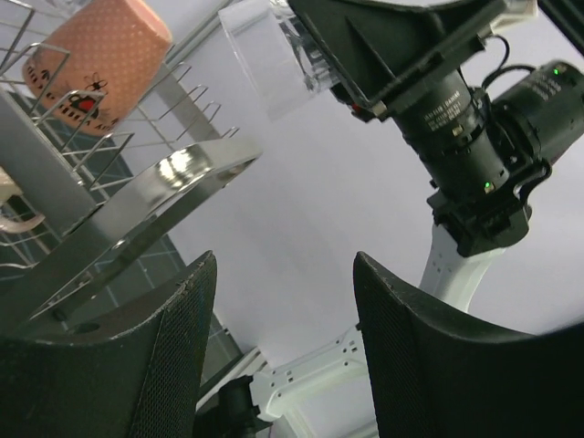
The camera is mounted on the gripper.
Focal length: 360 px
How far away does the spot at pixel column 568, row 315 sit from the point where this was shot? [cm] 69.9 cm
Report the depth value at the spot at pixel column 18, row 305. [cm] 20.6 cm
I'm wondering how far the spot at pixel column 421, row 360 is from the spot at pixel column 241, row 40. [cm] 23.3 cm
In this photo, does the spot at pixel column 421, row 360 lie less than 3 cm from the point the shot was taken from? No
In this picture, how far from the camera is the spot at pixel column 241, row 40? [cm] 24.1 cm
Please report the distance between the lens and the spot at pixel column 159, row 192. [cm] 18.5 cm
For the spot at pixel column 541, row 387 and the spot at pixel column 186, row 162, whose distance to the camera is larger? The spot at pixel column 186, row 162
How far do you reckon the spot at pixel column 159, row 192 is from the spot at pixel column 568, row 315? [cm] 82.4 cm
